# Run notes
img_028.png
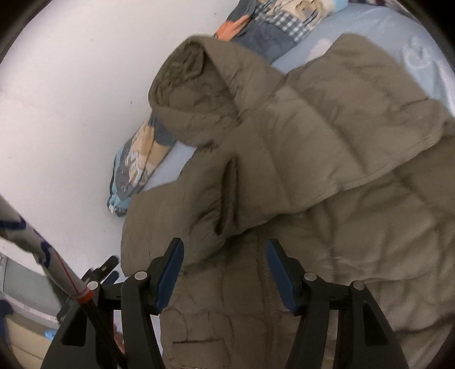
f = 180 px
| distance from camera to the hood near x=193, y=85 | 37.7 cm |
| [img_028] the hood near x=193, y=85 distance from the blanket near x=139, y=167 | 43.6 cm |
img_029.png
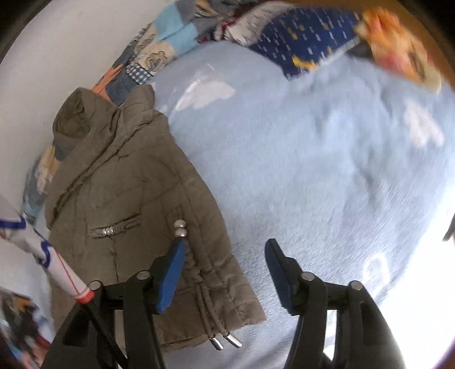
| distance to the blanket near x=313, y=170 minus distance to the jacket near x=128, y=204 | -3.0 cm |
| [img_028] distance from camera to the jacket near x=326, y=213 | 13.1 cm |
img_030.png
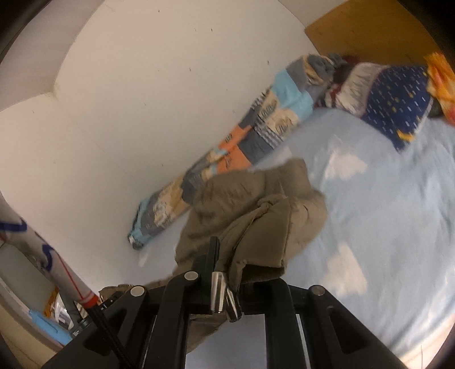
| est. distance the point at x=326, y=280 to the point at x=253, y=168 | 59.2 cm |
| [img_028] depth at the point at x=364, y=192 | 10.8 cm |
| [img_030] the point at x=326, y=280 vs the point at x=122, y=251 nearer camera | The point at x=326, y=280 |
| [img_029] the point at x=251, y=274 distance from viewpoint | 14.5 cm |
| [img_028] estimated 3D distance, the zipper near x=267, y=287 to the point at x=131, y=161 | 80.4 cm |
